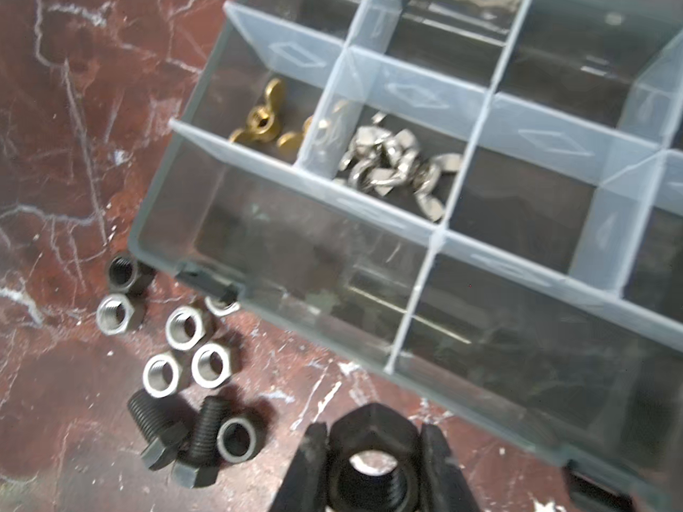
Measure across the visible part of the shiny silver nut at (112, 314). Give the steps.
True size ≈ 2.9 cm
Edges: (96, 314), (143, 314)
Size in the image = 143 - 96 = 47 px
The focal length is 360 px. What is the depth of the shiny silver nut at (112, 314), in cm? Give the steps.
Distance from the camera = focal length × true size / size in the image = 360 × 2.9 / 47 = 22.2 cm
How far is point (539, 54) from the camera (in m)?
0.216
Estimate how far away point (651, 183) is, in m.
0.147
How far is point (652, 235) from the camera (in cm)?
19.7
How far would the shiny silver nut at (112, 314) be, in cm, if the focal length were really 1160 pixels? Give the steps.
Distance from the camera = focal length × true size / size in the image = 1160 × 2.9 / 47 = 71.6 cm
